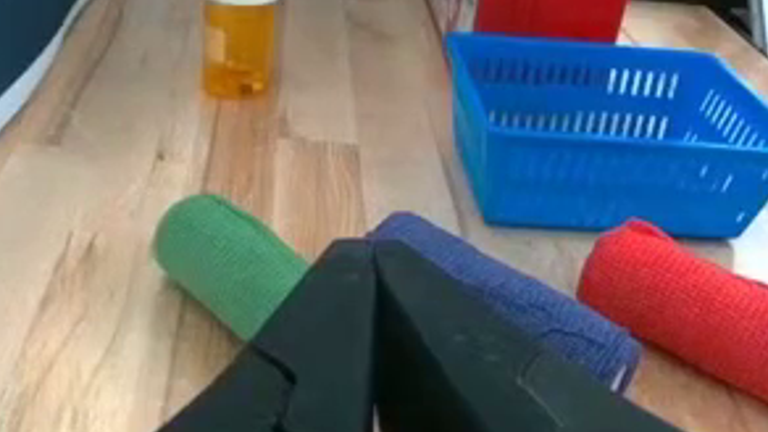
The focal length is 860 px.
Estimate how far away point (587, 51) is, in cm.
46.3
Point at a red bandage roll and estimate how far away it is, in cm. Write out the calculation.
Location: (748, 333)
Edges: (708, 372), (753, 282)
Apparent size = √((753 - 708)² + (372 - 282)²) = 101 px
Physical size ≈ 3.8 cm
Depth = focal length · physical size / apparent size = 860 · 3.8 / 101 = 32.4 cm
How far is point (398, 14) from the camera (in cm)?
64.9
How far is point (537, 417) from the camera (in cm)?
6.2
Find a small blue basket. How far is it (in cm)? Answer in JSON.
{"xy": [614, 159], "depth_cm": 37.4}
